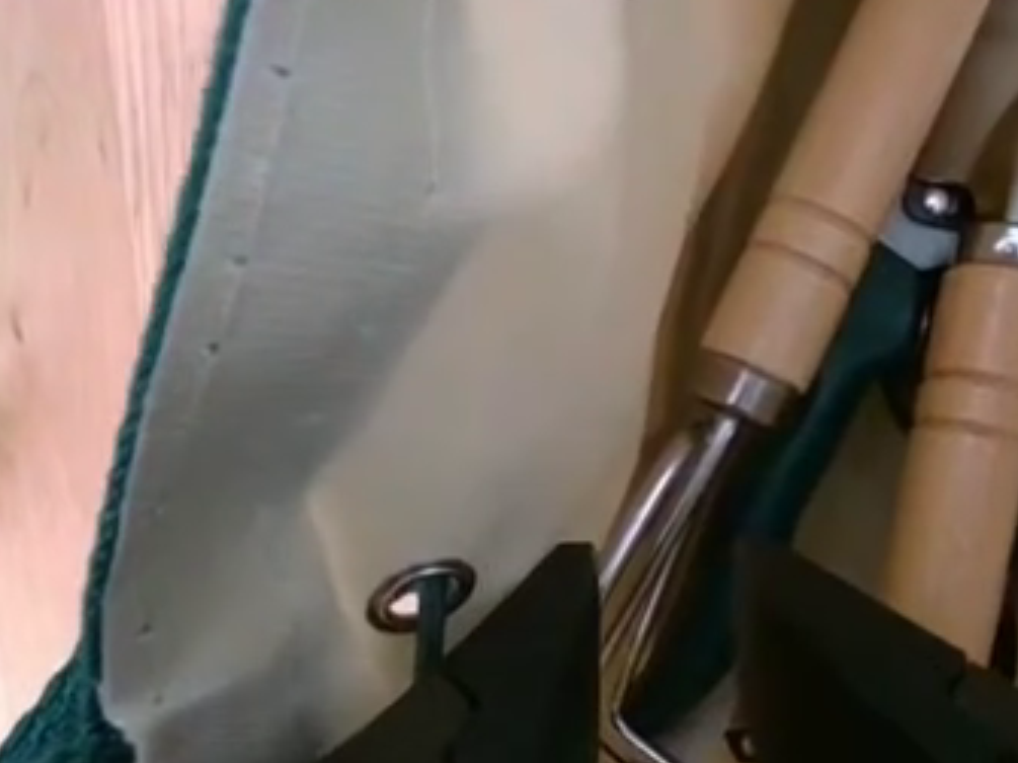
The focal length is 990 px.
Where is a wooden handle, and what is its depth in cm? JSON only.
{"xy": [904, 47], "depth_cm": 12.9}
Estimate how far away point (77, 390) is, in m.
0.218
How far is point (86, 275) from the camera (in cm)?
21.4
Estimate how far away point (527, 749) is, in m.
0.062
